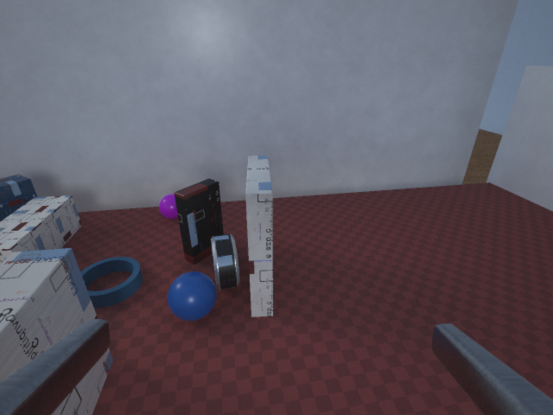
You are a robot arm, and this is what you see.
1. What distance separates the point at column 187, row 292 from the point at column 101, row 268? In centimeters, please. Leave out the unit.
21.3
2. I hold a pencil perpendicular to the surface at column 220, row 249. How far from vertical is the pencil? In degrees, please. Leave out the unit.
27
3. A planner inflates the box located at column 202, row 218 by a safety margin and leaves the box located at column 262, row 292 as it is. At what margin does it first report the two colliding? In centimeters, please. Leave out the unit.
6.9
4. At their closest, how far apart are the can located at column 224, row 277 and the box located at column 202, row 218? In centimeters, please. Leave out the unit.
3.7
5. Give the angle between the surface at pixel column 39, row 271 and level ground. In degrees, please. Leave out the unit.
0
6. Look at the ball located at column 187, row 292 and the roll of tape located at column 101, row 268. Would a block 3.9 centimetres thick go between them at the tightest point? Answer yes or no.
Yes
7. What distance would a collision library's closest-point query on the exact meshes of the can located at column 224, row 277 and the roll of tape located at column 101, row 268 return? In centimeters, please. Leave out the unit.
11.8
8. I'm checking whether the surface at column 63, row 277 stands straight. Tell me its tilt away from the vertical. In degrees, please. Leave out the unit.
0
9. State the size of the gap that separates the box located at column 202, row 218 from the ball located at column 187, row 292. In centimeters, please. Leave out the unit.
8.1
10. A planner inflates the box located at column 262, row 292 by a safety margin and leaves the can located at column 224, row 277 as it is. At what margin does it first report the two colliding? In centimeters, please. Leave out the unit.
1.7
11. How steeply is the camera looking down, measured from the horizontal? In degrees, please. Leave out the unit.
27
